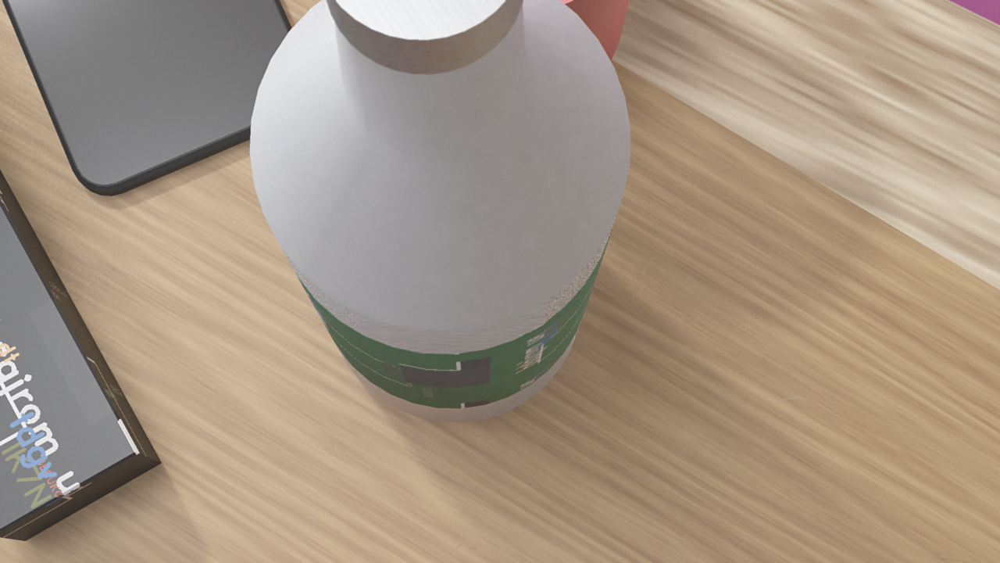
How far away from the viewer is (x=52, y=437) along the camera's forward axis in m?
0.508

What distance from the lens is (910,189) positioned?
56.0 centimetres

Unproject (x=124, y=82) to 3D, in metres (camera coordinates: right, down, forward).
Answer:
(-0.112, -0.059, 0.555)

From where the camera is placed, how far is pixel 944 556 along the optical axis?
0.541 metres

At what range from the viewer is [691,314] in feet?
1.814

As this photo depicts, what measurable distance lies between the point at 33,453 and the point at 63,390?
1.9cm

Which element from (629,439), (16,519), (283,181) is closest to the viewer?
(283,181)

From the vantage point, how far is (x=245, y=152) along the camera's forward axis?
1.839 ft

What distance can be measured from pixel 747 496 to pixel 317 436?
127 millimetres

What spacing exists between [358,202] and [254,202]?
0.228 metres

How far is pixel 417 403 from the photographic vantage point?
507mm

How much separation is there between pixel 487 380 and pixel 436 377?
1.9cm

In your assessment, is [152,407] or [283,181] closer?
[283,181]

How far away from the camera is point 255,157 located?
0.367 meters

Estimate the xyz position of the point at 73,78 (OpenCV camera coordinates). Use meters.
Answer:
(-0.128, -0.061, 0.555)

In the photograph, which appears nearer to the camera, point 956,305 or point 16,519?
point 16,519

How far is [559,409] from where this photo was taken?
54.8 centimetres

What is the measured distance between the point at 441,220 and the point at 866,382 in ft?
0.823

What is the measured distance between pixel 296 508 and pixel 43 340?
0.088 metres

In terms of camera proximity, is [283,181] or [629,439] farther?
[629,439]

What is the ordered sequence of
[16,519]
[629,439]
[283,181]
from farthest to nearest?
[629,439] → [16,519] → [283,181]

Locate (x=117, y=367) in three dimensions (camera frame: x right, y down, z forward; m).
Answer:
(-0.113, 0.026, 0.549)

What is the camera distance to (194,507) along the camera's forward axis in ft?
1.778
